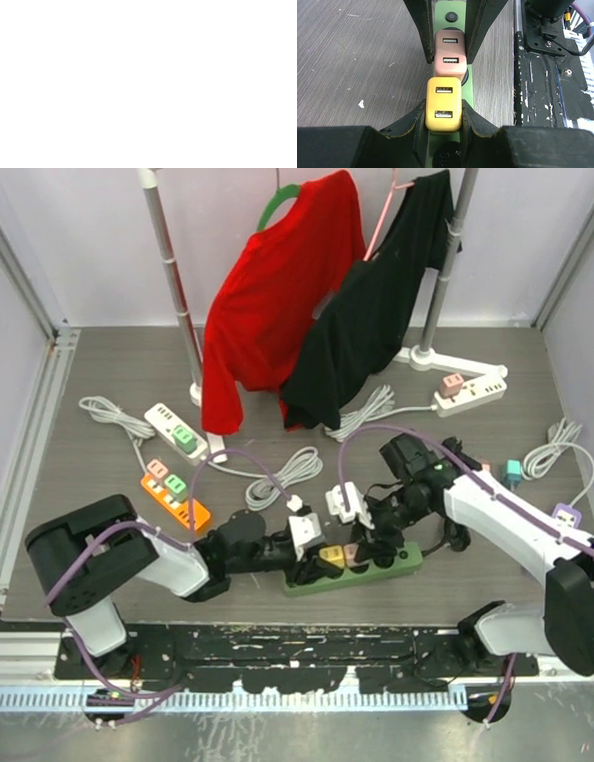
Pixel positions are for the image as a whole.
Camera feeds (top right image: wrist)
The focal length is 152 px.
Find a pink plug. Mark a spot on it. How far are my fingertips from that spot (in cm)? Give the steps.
Where the fingertips would meet: pixel (442, 103), depth ≈ 14.9 cm
Pink plug: pixel (450, 52), depth ≈ 12.0 cm
Forward = object depth - fingertip depth = 12.0 - 14.9 = -2.9 cm
Right of the fingertips ≈ 0.6 cm
Down from the fingertips ≈ -4.3 cm
Distance = √(forward² + right² + down²) = √((-2.9)² + 0.6² + (-4.3)²) = 5.2 cm
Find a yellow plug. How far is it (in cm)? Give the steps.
Position in the image: (443, 103)
Opposite edges: (443, 77), (443, 132)
Apparent size = 132 - 77 = 55 px
Real size ≈ 4.0 cm
Depth = focal length × real size / apparent size = 152 × 4.0 / 55 = 11.1 cm
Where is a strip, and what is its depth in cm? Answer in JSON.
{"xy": [440, 14], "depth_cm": 19.8}
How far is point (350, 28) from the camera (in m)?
0.227
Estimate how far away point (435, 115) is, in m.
0.105
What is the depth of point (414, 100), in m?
0.192
